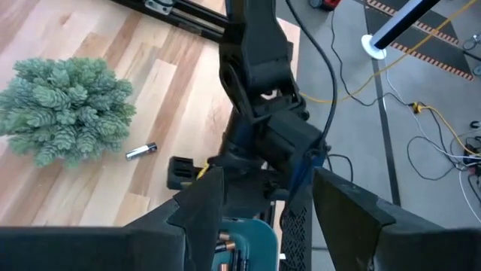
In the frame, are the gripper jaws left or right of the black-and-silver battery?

right

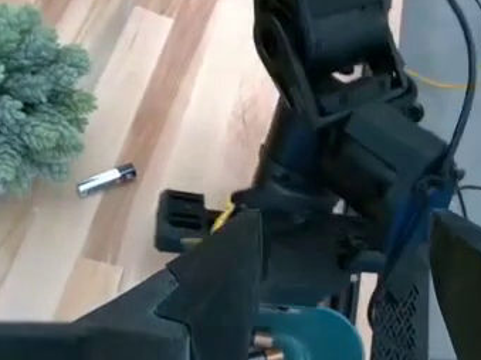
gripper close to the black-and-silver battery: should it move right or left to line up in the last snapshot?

left

